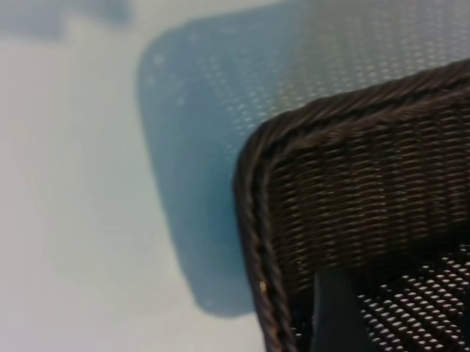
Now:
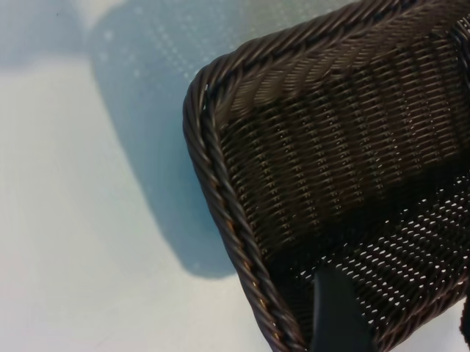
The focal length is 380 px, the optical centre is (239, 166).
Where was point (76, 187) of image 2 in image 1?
[102, 212]
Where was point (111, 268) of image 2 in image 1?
[124, 296]
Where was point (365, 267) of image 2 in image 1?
[381, 325]
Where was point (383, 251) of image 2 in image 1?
[401, 310]
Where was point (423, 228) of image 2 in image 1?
[442, 289]
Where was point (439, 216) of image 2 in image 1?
[459, 278]
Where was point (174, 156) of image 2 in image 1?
[205, 189]
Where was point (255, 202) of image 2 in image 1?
[280, 246]
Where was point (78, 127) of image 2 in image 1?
[113, 151]
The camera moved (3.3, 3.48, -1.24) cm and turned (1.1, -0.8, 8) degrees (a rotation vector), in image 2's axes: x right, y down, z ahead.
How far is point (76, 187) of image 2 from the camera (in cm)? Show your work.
Same point in image 1: (102, 212)
Lens distortion: small
Corrected for the turn = (102, 212) rotated by (-1.1, 0.8, -8) degrees = (116, 237)
Disparity in y = 237 - 187 = 50 px
Pixels from centre = 237 - 166 = 71 px
Depth = (focal length * move down - pixels from centre * move ahead) / disparity = (380 * 3.48 - 71 * (-1.24)) / 50 = (1322.4 - (-88.04)) / 50 = 1410.44 / 50 = 28.2 cm
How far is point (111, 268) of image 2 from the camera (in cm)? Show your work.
Same point in image 1: (124, 296)
Lens distortion: small
Corrected for the turn = (124, 296) rotated by (-1.1, 0.8, -8) degrees = (149, 318)
Disparity in y = 318 - 268 = 50 px
Pixels from centre = 318 - 166 = 152 px
Depth = (focal length * move down - pixels from centre * move ahead) / disparity = (380 * 3.48 - 152 * (-1.24)) / 50 = (1322.4 - (-188.48)) / 50 = 1510.88 / 50 = 30.2 cm
